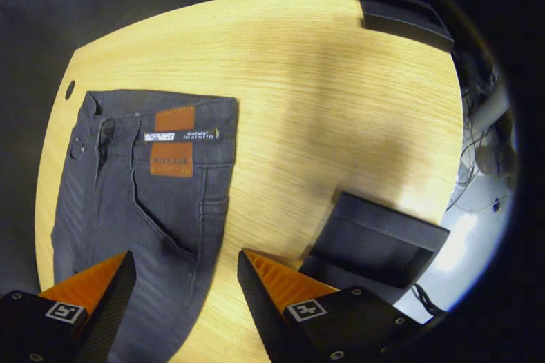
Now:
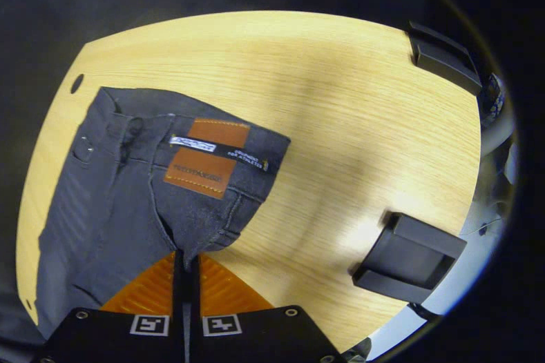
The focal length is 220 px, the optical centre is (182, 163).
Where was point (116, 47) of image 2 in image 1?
[98, 53]
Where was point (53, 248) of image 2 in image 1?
[62, 243]
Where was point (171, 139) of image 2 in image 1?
[144, 136]
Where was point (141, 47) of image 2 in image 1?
[118, 51]
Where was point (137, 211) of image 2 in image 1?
[120, 199]
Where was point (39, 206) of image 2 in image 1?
[49, 206]
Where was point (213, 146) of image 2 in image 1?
[172, 134]
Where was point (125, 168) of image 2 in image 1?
[105, 164]
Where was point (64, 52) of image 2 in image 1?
[55, 62]
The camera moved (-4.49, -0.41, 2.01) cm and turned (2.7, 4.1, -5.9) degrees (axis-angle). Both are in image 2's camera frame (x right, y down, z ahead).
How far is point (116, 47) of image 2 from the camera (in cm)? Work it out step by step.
Match in image 1: (98, 53)
Lens distortion: too large to triangulate
Estimated depth ≈ 35.1 cm
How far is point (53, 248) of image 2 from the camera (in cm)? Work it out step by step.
Match in image 1: (62, 243)
Lens distortion: too large to triangulate
Estimated depth ≈ 30.3 cm
